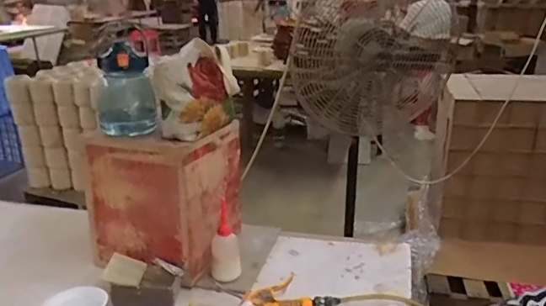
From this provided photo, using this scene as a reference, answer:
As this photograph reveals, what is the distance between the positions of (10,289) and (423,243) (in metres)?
1.656

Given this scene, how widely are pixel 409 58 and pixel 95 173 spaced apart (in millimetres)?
1002

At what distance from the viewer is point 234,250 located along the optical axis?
1.037 metres

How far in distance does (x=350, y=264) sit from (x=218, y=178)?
1.171ft

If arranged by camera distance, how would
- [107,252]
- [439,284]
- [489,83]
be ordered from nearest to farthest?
[107,252] < [439,284] < [489,83]

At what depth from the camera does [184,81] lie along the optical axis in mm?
919

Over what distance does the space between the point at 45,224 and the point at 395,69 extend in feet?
3.631

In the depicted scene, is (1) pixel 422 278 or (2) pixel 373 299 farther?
(1) pixel 422 278

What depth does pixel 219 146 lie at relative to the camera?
1.048 meters

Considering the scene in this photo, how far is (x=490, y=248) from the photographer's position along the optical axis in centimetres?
225.2

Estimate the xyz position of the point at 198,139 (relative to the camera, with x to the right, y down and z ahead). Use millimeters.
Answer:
(-150, -28, 973)

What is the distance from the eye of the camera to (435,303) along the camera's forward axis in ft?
5.963

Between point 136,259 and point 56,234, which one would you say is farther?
point 56,234

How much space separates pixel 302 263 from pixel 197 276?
0.247 metres

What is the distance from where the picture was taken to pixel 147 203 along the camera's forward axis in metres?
0.997

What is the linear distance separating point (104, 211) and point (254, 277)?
35.6cm

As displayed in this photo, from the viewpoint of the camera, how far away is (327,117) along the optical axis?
106.89 inches

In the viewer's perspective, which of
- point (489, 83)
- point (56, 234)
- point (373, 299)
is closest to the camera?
point (373, 299)

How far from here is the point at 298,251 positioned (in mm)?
1160

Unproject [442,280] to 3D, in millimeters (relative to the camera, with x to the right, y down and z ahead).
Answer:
(677, 509, 1925)

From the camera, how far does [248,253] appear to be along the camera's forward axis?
1.114 metres

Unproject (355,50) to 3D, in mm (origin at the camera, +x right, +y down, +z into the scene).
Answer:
(253, -315, 1484)

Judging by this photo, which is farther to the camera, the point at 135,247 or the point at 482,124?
the point at 482,124
